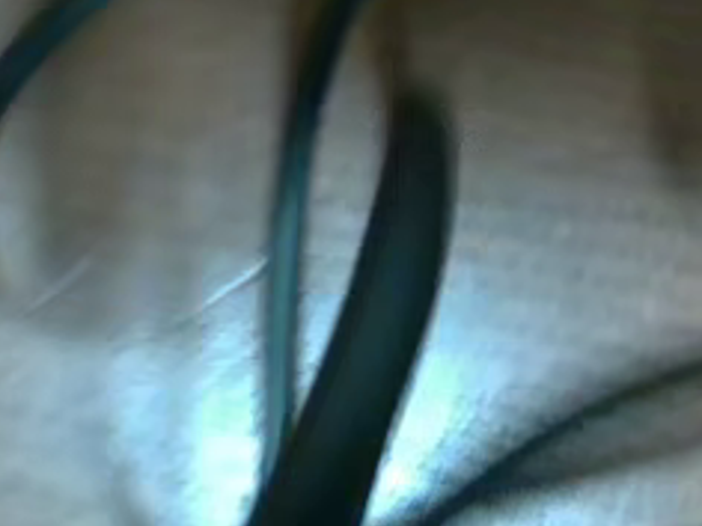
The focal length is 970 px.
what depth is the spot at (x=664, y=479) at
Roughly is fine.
14 centimeters
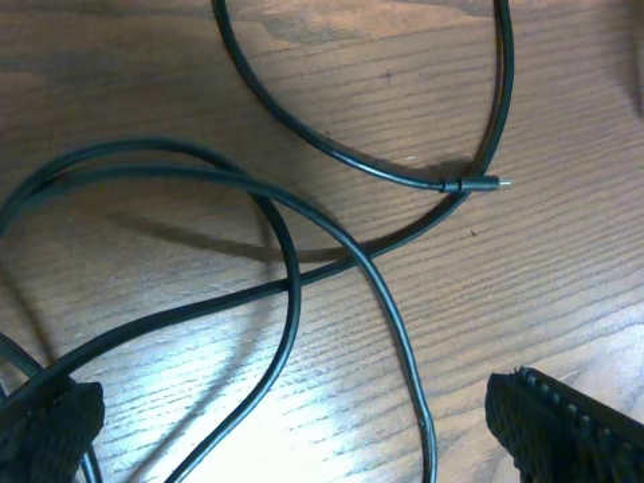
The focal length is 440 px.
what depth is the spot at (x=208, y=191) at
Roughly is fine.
16 centimeters
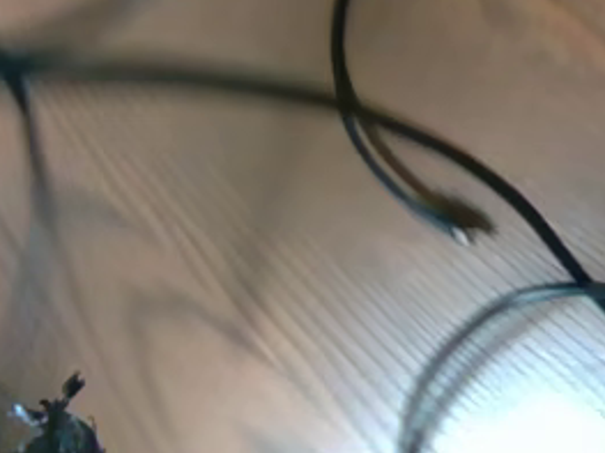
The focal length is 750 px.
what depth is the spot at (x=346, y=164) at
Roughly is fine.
34 centimeters
